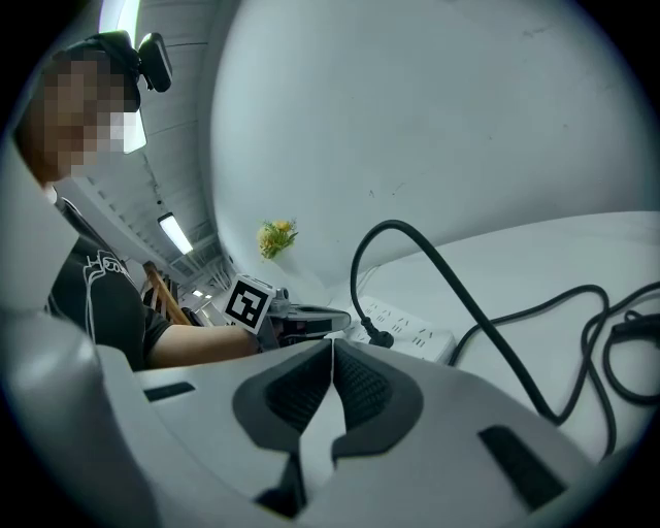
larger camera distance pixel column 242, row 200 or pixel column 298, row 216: Pixel column 242, row 200.
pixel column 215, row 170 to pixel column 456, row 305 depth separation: 91.2 centimeters.
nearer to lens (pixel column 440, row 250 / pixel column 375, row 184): Pixel column 440, row 250.
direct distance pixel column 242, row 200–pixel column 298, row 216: 64.6 centimeters.
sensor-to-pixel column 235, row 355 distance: 20.1 centimeters.
